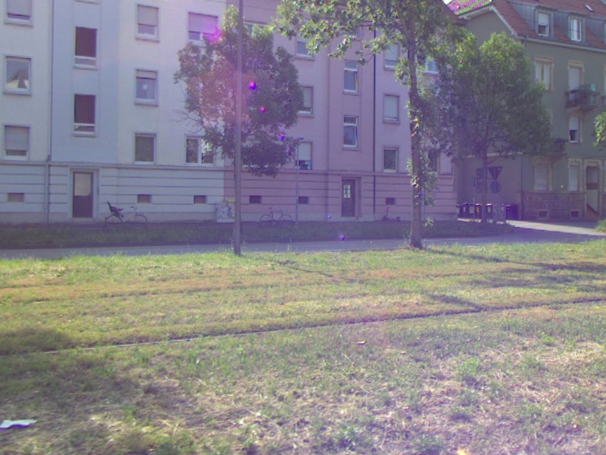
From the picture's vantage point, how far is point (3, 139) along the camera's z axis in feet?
105

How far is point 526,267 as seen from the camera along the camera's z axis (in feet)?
39.6

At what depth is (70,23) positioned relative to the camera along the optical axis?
32.7m

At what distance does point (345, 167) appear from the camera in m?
40.0

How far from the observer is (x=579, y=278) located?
33.5 feet

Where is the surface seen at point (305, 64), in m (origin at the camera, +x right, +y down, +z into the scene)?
(0.13, -8.94, 38.95)

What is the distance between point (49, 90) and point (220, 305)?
27.7 m

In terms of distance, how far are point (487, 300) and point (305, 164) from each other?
31.0m

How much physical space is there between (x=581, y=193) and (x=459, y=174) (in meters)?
8.76

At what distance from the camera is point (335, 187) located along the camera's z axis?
131 ft

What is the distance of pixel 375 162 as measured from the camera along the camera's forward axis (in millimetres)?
41483

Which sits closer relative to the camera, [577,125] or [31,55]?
[31,55]

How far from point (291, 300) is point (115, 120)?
28.1m

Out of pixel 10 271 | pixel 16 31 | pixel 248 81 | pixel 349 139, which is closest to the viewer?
pixel 10 271

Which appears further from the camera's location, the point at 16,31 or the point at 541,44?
the point at 541,44

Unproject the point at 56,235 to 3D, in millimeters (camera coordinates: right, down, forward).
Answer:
(-8526, 234, 24074)

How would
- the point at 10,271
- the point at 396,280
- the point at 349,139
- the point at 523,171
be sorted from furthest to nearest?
the point at 523,171 > the point at 349,139 > the point at 10,271 > the point at 396,280

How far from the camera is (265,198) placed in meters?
38.2

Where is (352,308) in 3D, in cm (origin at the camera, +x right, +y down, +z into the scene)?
(55, 86, 767)

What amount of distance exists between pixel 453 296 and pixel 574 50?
46126mm

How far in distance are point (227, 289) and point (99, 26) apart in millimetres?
27384

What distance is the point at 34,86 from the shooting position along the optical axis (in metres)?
32.3

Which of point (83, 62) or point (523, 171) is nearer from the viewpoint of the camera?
point (83, 62)
